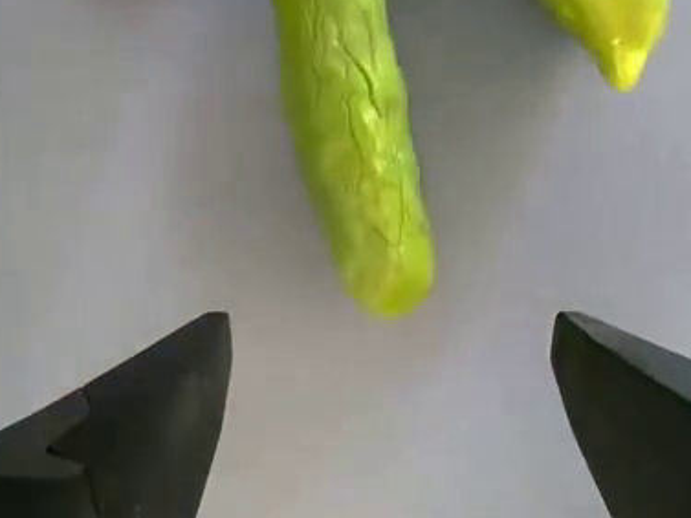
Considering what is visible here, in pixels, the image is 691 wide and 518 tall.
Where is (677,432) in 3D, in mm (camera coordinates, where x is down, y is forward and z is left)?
(21, 72, -41)

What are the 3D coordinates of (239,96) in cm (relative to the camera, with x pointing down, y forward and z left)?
(-6.0, 21.7, 3.9)

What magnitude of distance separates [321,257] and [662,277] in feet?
0.46

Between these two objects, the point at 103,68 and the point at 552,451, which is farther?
the point at 552,451

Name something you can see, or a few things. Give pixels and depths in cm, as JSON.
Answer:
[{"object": "cucumber", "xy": [352, 119], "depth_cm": 17.8}]

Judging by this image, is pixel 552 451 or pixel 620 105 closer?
pixel 620 105

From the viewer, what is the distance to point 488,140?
225 mm

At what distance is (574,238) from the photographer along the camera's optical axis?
9.30 inches

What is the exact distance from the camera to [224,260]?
0.23 meters

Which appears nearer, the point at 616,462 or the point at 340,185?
the point at 616,462

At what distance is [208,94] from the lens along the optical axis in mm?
216

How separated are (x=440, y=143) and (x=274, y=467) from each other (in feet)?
0.52

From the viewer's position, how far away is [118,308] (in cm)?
23.9

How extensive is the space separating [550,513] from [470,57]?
0.681ft

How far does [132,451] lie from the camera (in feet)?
0.22

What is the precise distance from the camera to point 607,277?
0.791 feet

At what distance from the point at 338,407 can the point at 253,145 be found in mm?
116

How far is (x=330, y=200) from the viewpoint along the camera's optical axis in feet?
0.63
